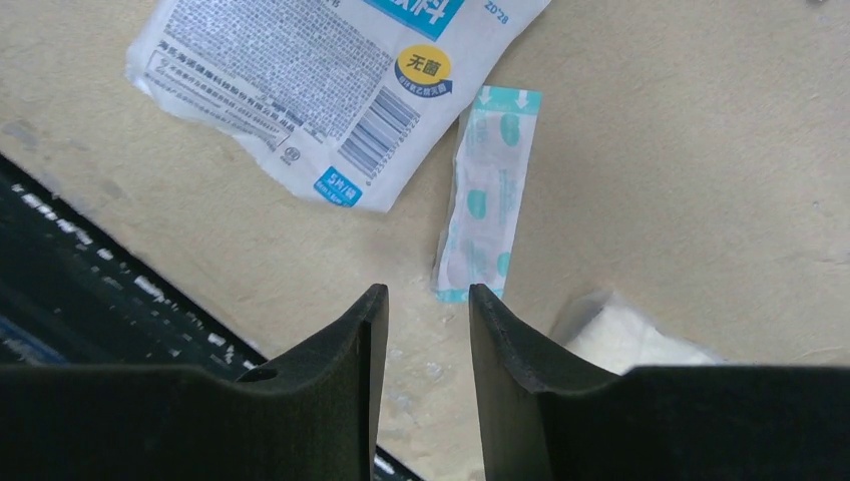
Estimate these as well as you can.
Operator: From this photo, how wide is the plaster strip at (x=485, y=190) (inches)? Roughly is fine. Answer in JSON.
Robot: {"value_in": 1}
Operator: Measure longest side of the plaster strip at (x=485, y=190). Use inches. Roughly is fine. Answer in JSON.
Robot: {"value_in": 3}
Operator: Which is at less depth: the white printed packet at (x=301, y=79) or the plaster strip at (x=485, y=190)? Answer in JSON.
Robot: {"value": "white printed packet"}
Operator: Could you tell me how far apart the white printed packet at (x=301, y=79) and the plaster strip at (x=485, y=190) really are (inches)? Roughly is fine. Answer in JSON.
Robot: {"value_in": 3}
